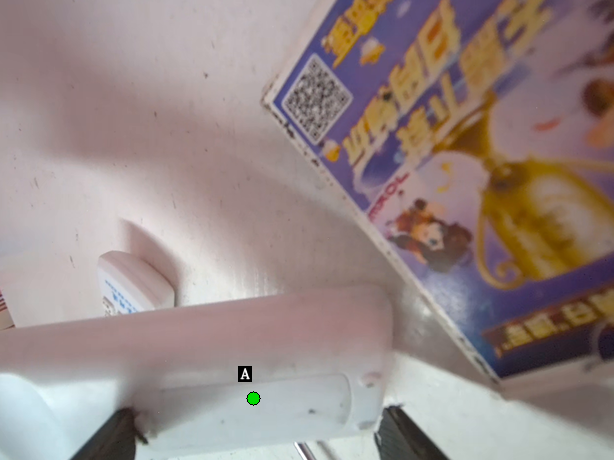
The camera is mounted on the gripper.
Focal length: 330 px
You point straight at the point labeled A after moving 0 centimeters to the left and 1 centimeter up.
